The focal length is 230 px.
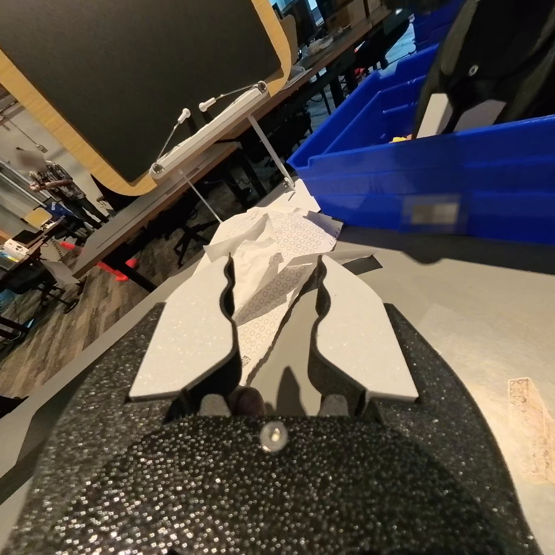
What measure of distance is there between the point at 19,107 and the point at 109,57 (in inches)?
299.38

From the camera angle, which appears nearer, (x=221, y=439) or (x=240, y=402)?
(x=221, y=439)

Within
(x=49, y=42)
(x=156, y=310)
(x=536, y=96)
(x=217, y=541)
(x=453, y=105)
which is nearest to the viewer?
(x=217, y=541)

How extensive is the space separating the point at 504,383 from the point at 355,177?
0.633 ft

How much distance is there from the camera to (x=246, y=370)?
22.6 centimetres

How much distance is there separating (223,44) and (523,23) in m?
0.332

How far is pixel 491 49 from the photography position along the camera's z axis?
0.153 m

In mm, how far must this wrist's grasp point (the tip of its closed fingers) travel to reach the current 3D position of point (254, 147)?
1994

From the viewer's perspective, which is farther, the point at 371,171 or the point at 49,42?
the point at 49,42

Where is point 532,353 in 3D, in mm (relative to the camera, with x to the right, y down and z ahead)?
(158, 47, 144)

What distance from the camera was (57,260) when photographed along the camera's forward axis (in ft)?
14.460

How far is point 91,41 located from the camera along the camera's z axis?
284 mm

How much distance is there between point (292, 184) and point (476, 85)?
0.915 feet

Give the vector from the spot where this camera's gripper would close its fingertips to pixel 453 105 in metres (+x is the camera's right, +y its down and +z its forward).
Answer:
(0.139, -0.125, 0.041)

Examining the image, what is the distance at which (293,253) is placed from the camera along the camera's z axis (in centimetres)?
27.7

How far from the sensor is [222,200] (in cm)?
303.6

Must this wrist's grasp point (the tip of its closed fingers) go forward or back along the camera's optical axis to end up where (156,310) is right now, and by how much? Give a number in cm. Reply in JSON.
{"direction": "back", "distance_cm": 5.6}

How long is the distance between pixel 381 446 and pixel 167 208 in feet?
5.677

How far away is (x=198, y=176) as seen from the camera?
137.6cm

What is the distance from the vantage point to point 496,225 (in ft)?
0.616

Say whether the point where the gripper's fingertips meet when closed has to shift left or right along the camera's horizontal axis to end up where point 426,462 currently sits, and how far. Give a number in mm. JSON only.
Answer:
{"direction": "right", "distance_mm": 30}

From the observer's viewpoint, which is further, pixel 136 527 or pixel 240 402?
pixel 240 402

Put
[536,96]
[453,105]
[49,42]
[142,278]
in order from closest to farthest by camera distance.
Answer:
[536,96] → [453,105] → [49,42] → [142,278]

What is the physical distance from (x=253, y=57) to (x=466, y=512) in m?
0.466

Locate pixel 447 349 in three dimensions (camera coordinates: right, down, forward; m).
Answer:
(0.121, 0.051, 0.166)

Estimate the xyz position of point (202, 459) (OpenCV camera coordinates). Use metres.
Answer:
(-0.015, 0.036, 0.045)

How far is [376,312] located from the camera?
8.7 centimetres
